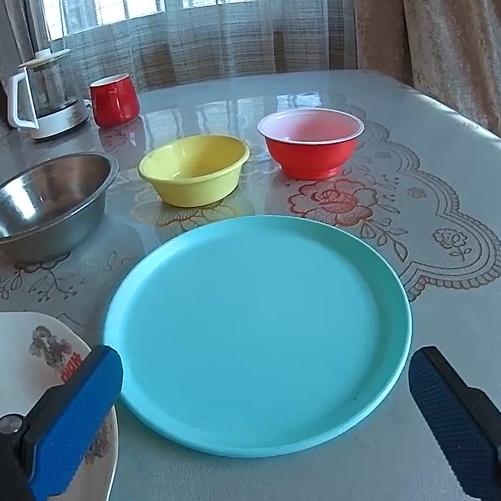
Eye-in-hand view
the red bowl located at [296, 147] aperture needed: 91 mm.
the red mug located at [113, 97] depth estimate: 566 mm.
the steel bowl located at [47, 209] or the teal plate located at [257, 334] farther away: The steel bowl.
the red bowl located at [296, 147] depth estimate: 348 mm.
